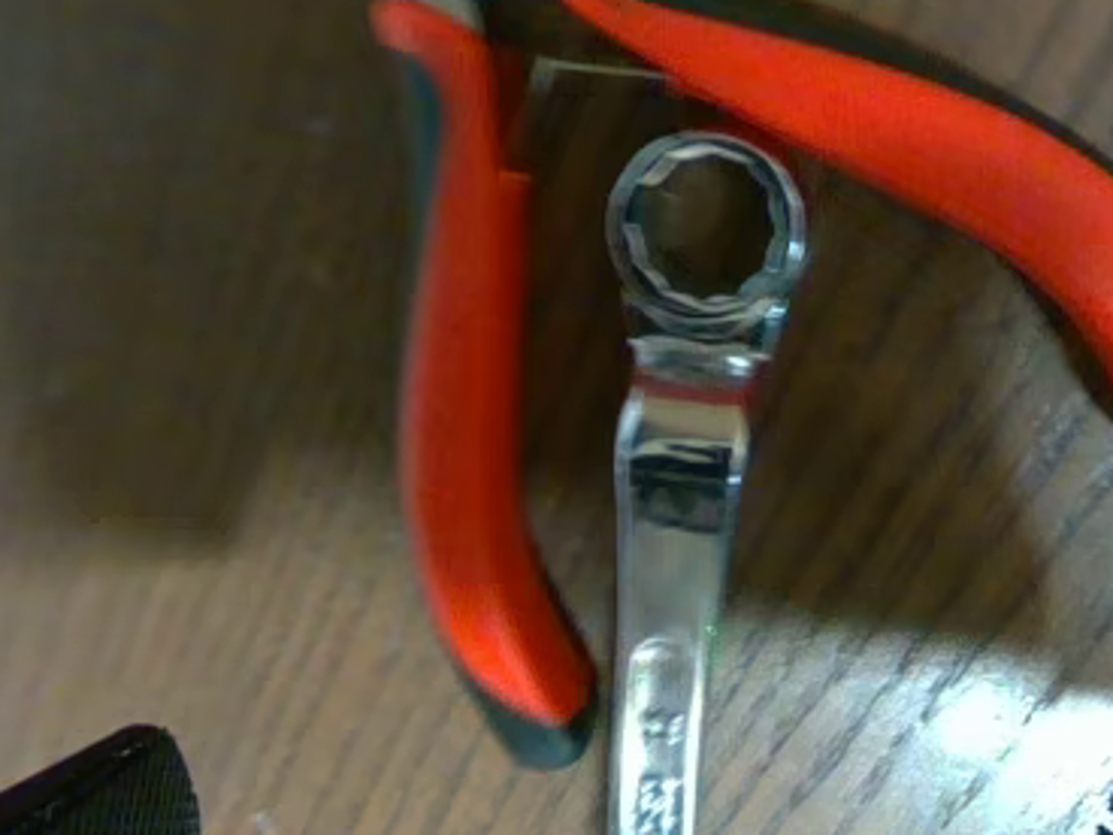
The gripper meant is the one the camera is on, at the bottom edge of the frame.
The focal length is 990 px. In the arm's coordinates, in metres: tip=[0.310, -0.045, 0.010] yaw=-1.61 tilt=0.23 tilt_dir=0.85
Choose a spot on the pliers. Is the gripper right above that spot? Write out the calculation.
Pliers: pixel (830, 86)
Spot straight below the gripper: (665, 704)
Error right in the image ≈ 0.014 m
Error up in the image ≈ 0.066 m
Image right, in the arm's axes = (cos(yaw), sin(yaw)) = (cos(-1.61), sin(-1.61)) = (-0.039, -0.999)
Image up, in the arm's axes = (-sin(yaw), cos(yaw)) = (0.999, -0.039)
Move = error right * image right + error up * image up = 0.014 * (-0.039, -0.999) + 0.066 * (0.999, -0.039) = (0.065, -0.017) m
New position = tip + move = (0.310, -0.045) + (0.065, -0.017) = (0.375, -0.062) m
Distance to move = sqrt(0.065^2 + (-0.017)^2) = 0.067 m
Lined up (within 0.02 m)? 0.067 >= 0.02, so no
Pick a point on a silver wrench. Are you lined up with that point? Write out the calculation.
Silver wrench: pixel (700, 334)
Spot straight below the gripper: (665, 704)
Error right in the image ≈ 0.002 m
Error up in the image ≈ 0.043 m
Image right, in the arm's axes = (cos(yaw), sin(yaw)) = (cos(-1.61), sin(-1.61)) = (-0.039, -0.999)
Image up, in the arm's axes = (-sin(yaw), cos(yaw)) = (0.999, -0.039)
Move = error right * image right + error up * image up = 0.002 * (-0.039, -0.999) + 0.043 * (0.999, -0.039) = (0.043, -0.004) m
New position = tip + move = (0.310, -0.045) + (0.043, -0.004) = (0.353, -0.049) m
Distance to move = sqrt(0.043^2 + (-0.004)^2) = 0.043 m
Lined up (within 0.02 m)? 0.043 >= 0.02, so no
